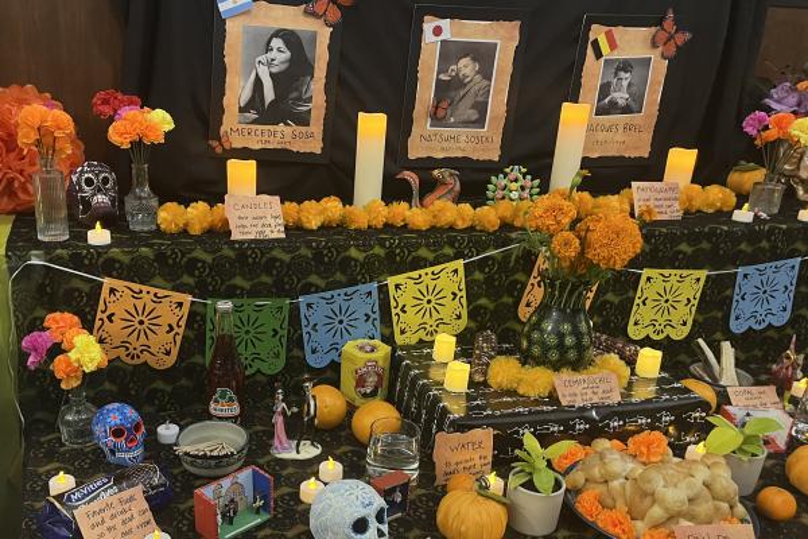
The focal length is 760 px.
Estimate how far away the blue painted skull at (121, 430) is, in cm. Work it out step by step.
Edge pixels: (118, 402), (118, 465)
True span ≈ 11.2 cm
Span in the image = 465 - 402 = 63 px
Distance = focal length · true span / span in the image = 760 · 11.2 / 63 = 135.1 cm
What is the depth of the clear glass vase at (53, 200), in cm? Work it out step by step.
Edge pixels: (48, 168), (53, 242)
True span ≈ 13.6 cm
Span in the image = √((53 - 48)² + (242 - 168)²) = 74 px
Distance = focal length · true span / span in the image = 760 · 13.6 / 74 = 139.7 cm
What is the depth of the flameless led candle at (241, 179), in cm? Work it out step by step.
Edge pixels: (241, 159), (241, 195)
True span ≈ 7.4 cm
Span in the image = 195 - 159 = 36 px
Distance = focal length · true span / span in the image = 760 · 7.4 / 36 = 156.2 cm
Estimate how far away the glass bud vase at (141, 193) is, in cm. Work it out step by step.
Edge pixels: (141, 163), (141, 232)
True span ≈ 13.7 cm
Span in the image = 232 - 163 = 69 px
Distance = focal length · true span / span in the image = 760 · 13.7 / 69 = 150.9 cm
